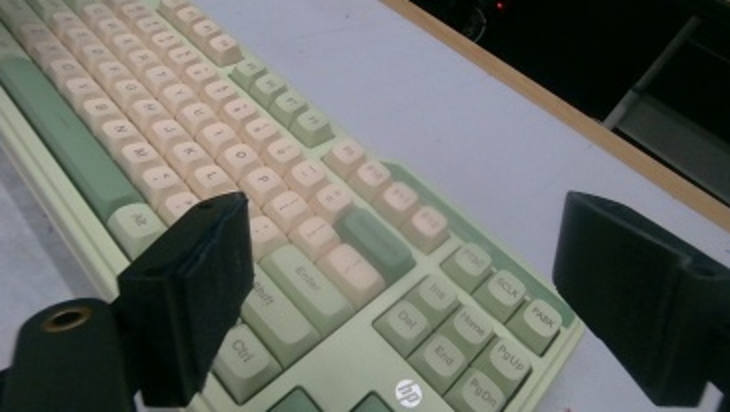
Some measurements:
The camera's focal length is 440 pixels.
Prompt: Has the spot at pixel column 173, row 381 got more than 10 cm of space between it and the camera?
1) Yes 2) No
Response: 2

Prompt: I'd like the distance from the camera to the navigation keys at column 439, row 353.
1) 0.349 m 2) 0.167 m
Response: 2

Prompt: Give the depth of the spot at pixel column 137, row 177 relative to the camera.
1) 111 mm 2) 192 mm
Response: 2

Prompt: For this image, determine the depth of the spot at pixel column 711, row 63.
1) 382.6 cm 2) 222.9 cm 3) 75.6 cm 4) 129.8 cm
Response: 4

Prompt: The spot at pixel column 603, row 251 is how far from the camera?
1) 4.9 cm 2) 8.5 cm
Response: 2

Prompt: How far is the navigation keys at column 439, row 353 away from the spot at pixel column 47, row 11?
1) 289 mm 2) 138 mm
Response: 1

